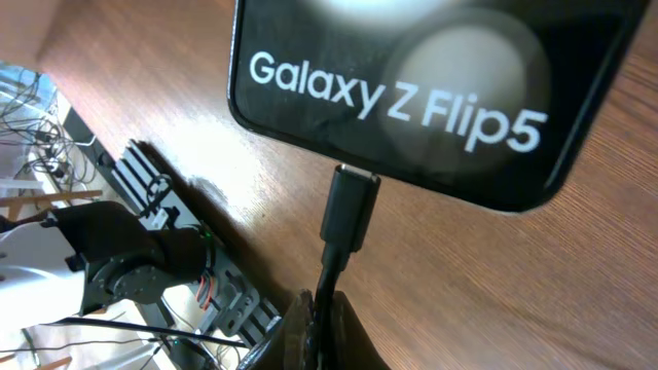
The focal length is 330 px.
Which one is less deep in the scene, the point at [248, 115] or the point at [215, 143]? The point at [248, 115]
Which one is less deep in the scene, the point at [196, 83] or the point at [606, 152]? The point at [606, 152]
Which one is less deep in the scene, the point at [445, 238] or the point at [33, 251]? The point at [33, 251]
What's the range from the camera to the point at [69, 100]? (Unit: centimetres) 56.7 cm
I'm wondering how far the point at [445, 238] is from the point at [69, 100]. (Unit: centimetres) 63.9 cm
